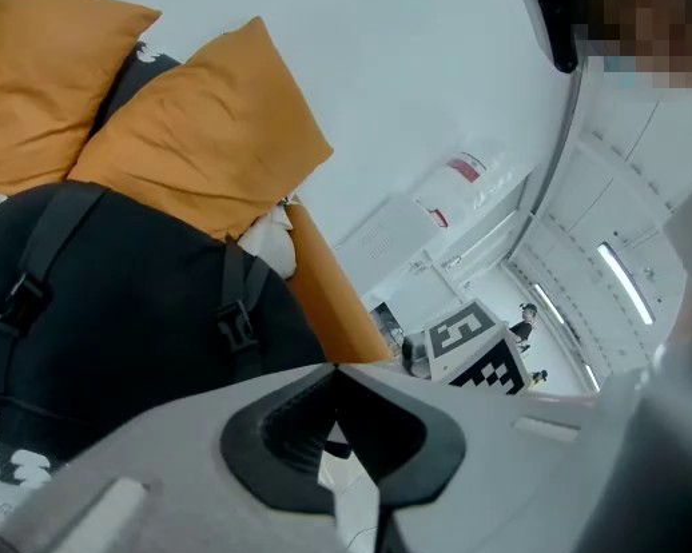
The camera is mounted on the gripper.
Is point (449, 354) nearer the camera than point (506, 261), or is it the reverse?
point (449, 354)

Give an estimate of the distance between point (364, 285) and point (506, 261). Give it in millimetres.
6332

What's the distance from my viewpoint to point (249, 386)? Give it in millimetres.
79

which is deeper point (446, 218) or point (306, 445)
point (446, 218)

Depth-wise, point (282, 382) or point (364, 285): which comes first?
point (282, 382)

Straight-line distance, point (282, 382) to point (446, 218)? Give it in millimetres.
965

